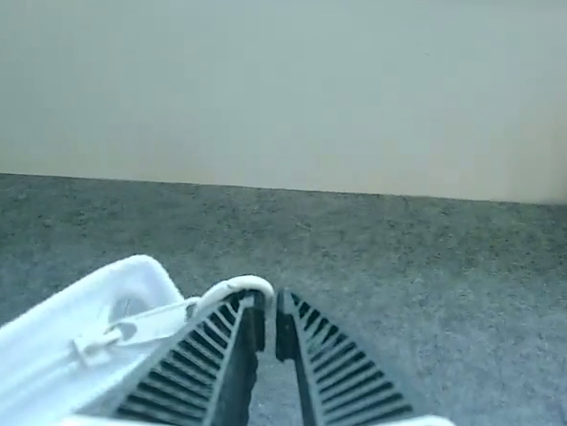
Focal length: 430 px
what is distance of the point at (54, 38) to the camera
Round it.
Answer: 39 centimetres
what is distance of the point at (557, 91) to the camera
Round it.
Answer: 40 centimetres
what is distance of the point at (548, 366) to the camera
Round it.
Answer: 31 centimetres
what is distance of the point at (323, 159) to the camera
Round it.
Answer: 46 centimetres
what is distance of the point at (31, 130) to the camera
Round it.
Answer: 45 centimetres
